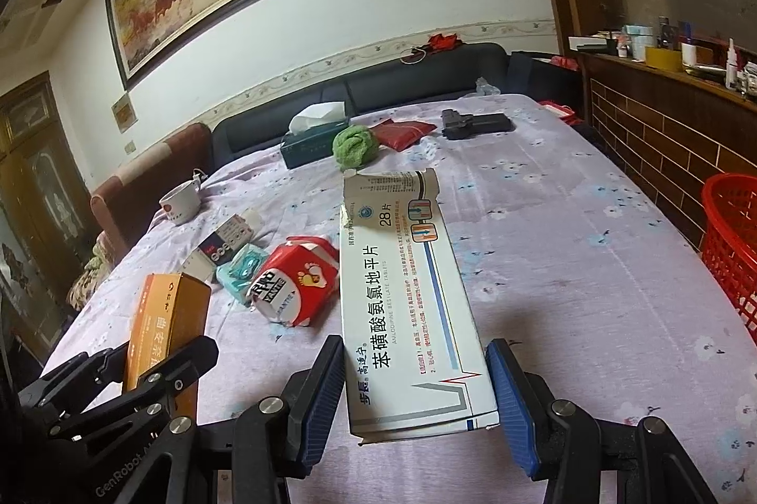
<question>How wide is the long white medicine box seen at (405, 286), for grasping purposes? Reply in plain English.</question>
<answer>My estimate is 0.049 m.</answer>
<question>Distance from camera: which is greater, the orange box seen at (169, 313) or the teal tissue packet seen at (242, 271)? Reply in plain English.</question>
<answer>The teal tissue packet.</answer>
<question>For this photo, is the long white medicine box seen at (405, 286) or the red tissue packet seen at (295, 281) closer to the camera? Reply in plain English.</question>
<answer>The long white medicine box.</answer>
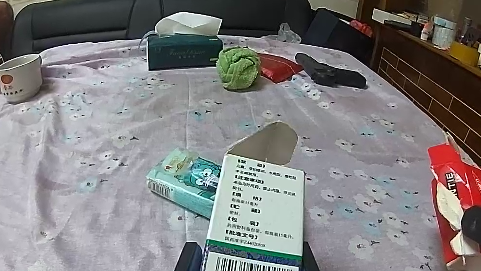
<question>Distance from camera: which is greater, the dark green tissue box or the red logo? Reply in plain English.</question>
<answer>The dark green tissue box.</answer>
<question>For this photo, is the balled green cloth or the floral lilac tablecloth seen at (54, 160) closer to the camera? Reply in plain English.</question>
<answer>The floral lilac tablecloth.</answer>
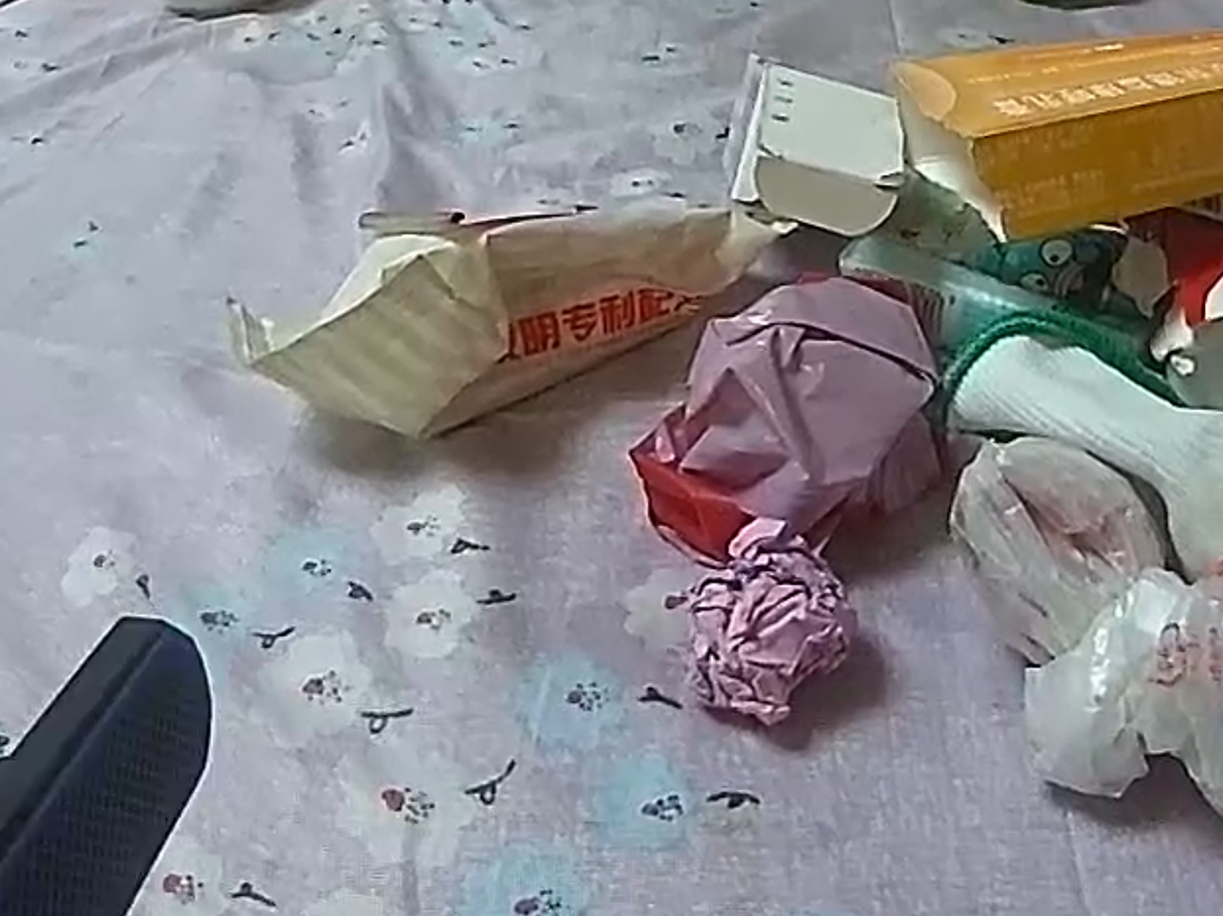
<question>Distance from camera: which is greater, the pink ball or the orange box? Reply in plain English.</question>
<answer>The orange box.</answer>
